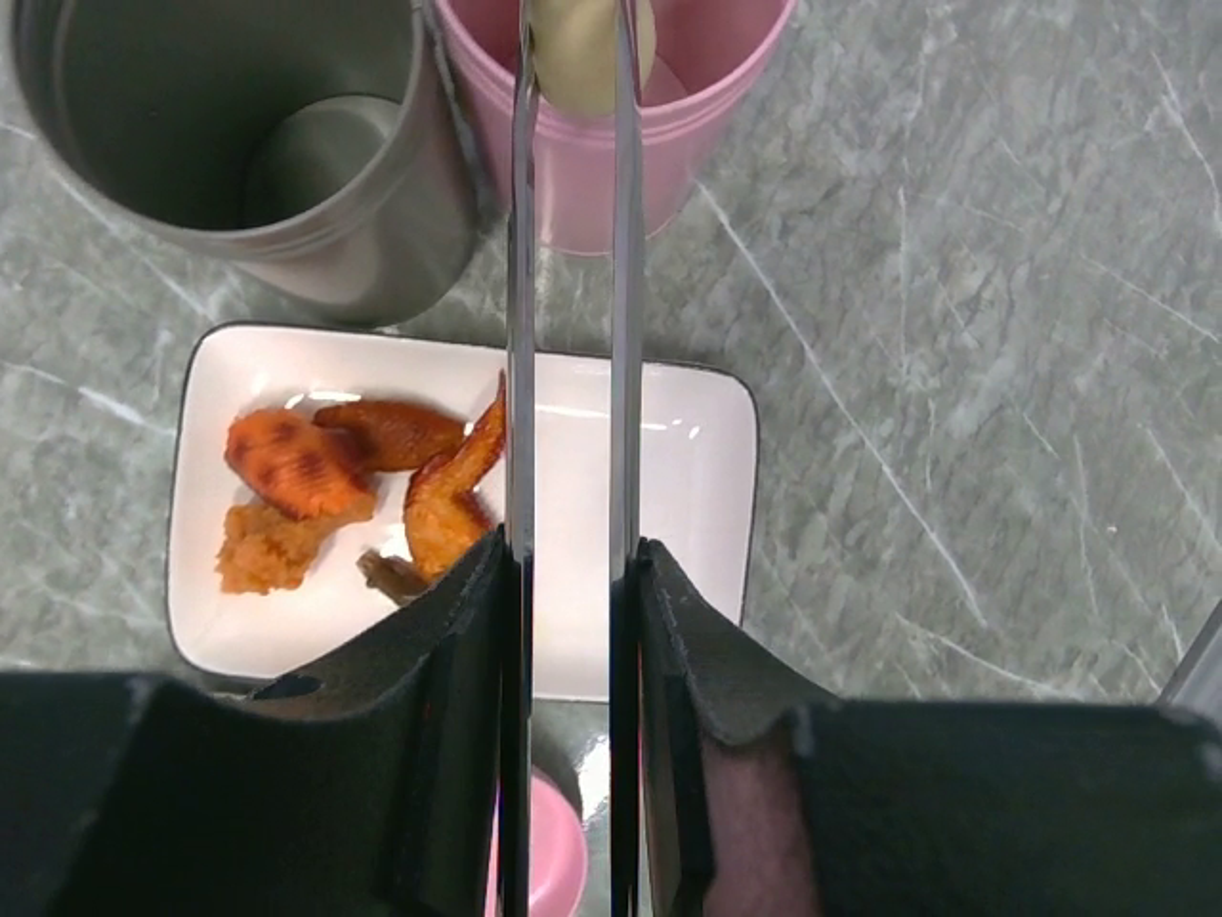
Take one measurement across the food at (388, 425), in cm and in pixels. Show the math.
True span ≈ 3.0 cm
Endpoints: (388, 402), (388, 470)
Apparent span = 470 − 402 = 68 px
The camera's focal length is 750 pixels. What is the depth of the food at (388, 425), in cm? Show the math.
Depth = focal length × true span ÷ apparent span = 750 × 3.0 ÷ 68 = 33.1 cm
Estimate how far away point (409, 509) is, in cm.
32.8
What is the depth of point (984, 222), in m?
0.373
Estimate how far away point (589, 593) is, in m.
0.353
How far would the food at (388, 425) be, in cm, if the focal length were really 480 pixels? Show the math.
Depth = focal length × true span ÷ apparent span = 480 × 3.0 ÷ 68 = 21.2 cm
